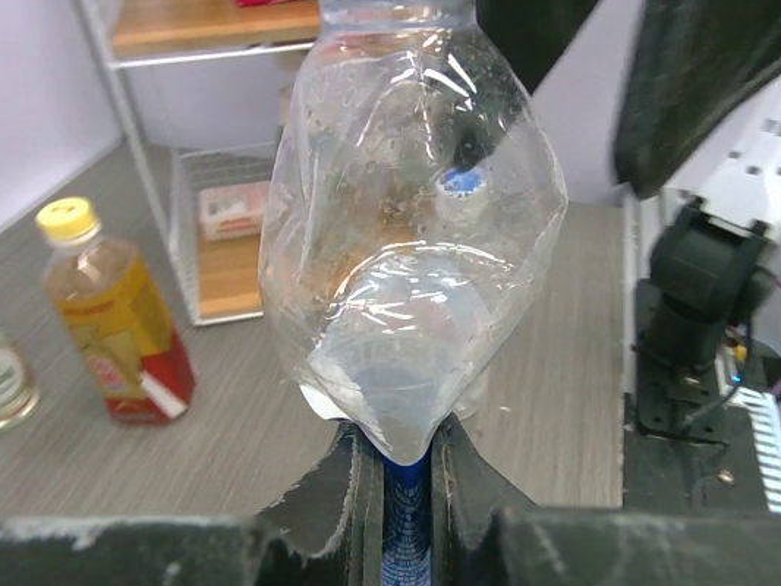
- Need the bottle at [103, 290]'s length.
(a) 182mm (b) 486mm (c) 297mm
- a
- What's the grasp width for the cap at [68, 220]?
(a) 16mm (b) 128mm (c) 64mm (d) 32mm
- d
